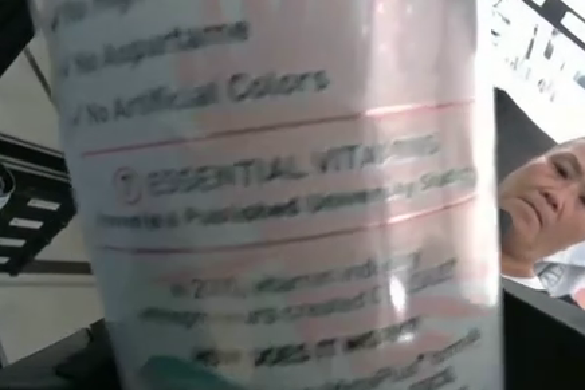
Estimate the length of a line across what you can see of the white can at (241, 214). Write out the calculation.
True size ~ 6.5 cm
Opposite edges: (83, 221), (495, 205)
Size in pixels = sqrt((495 - 83)**2 + (221 - 205)**2) = 412 px
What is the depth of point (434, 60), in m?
0.061
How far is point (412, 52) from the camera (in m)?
0.059
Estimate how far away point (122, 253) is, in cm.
6.2
